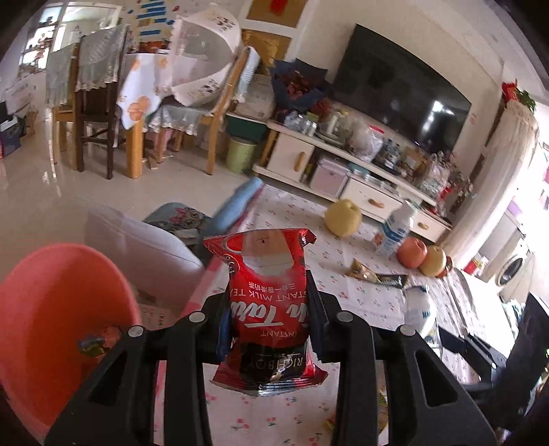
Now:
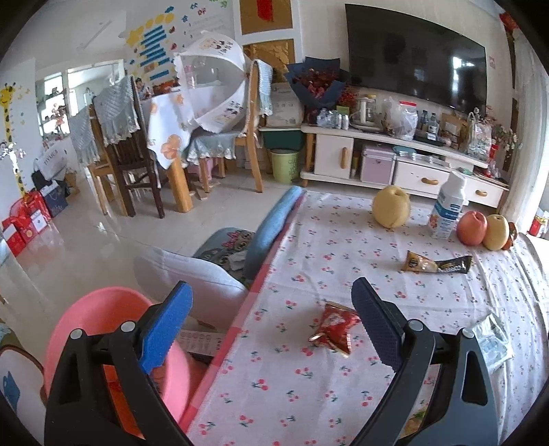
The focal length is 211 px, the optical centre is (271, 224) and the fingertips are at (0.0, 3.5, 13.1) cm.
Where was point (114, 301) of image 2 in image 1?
[74, 259]
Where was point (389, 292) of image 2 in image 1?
[334, 291]
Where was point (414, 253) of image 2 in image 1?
[358, 262]
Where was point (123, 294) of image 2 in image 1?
[83, 253]
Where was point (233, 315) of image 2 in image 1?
[190, 290]
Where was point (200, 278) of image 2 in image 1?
[158, 248]
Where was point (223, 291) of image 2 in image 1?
[181, 265]
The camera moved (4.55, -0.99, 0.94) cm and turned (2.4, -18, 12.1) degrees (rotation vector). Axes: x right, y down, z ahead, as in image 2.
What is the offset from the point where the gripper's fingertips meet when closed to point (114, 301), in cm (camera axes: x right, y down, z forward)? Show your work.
In image 1: (74, 259)
Lens distortion: too large to triangulate
Depth ≈ 21.0 cm
Right of the camera ≈ -21.0 cm
Down from the camera ≈ 10.4 cm
From the fingertips = (right, down, depth) − fingertips = (-21.0, 10.4, 21.0) − (0.0, 3.5, 13.1) = (-21.0, 6.9, 7.9) cm
Would closing now pinch that exact spot? no
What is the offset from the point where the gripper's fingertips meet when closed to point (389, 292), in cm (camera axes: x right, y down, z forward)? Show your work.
In image 1: (334, 291)
Lens distortion: too large to triangulate
Depth ≈ 25.0 cm
Right of the camera ≈ 16.6 cm
Down from the camera ≈ 9.5 cm
From the fingertips = (right, down, depth) − fingertips = (16.6, 9.5, 25.0) − (0.0, 3.5, 13.1) = (16.6, 6.0, 11.9) cm
Would closing now pinch that exact spot? no
